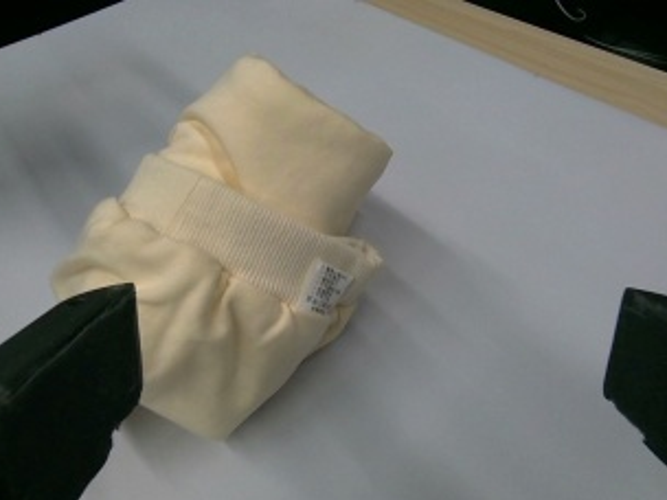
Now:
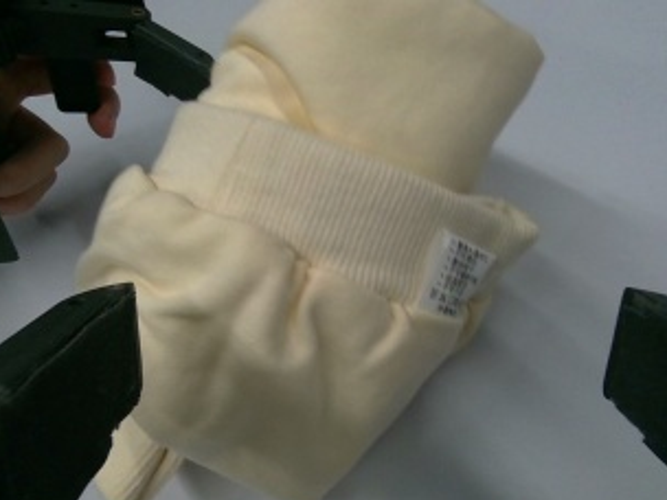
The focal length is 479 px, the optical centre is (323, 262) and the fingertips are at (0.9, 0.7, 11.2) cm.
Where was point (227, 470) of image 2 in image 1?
[163, 409]
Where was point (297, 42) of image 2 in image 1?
[232, 131]
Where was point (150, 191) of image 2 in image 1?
[125, 218]
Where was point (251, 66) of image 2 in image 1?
[199, 137]
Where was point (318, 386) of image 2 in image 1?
[230, 353]
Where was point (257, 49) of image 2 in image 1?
[204, 124]
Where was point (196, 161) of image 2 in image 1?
[158, 200]
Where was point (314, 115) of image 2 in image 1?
[241, 178]
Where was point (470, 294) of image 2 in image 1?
[336, 301]
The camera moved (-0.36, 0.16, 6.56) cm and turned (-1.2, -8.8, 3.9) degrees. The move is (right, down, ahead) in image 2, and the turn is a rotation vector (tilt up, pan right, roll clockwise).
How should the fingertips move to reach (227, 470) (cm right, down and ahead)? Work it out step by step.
Same point in image 1: (163, 409)
Lens distortion: small
Corrected for the turn = (163, 409) rotated by (1.2, 8.8, -3.9) degrees = (251, 401)
Parallax in y = 401 - 470 = -69 px
Pixels from centre = 401 - 262 = 139 px
Depth = (focal length * move down - pixels from centre * move ahead) / parallax = (479 * 0.16 - 139 * 6.56) / (-69) = (76.64 - 911.84) / (-69) = -835.2 / (-69) = 12.1 cm
Right of the camera = (x - centre x) * depth / focal length = (227 - 323) * 12.1 / 479 = -2.4 cm
Down from the camera = (y - centre y) * depth / focal length = (470 - 262) * 12.1 / 479 = 5.3 cm
Offset = (right, down, depth) - fingertips = (-2.4, 5.3, 12.1) - (0.9, 0.7, 11.2) = (-3.3, 4.6, 0.9) cm
Between the fingers? no
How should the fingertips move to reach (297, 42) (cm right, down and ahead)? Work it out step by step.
Same point in image 1: (232, 131)
Lens distortion: small
Corrected for the turn = (232, 131) rotated by (1.2, 8.8, -3.9) degrees = (297, 127)
Parallax in y = 127 - 42 = 85 px
Pixels from centre = 127 - 262 = -135 px
Depth = (focal length * move down - pixels from centre * move ahead) / parallax = (479 * 0.16 - (-135) * 6.56) / 85 = (76.64 - (-885.6)) / 85 = 962.24 / 85 = 11.3 cm
Right of the camera = (x - centre x) * depth / focal length = (297 - 323) * 11.3 / 479 = -0.6 cm
Down from the camera = (y - centre y) * depth / focal length = (42 - 262) * 11.3 / 479 = -5.2 cm
Offset = (right, down, depth) - fingertips = (-0.6, -5.2, 11.3) - (0.9, 0.7, 11.2) = (-1.5, -5.9, 0.1) cm
Between the fingers? no
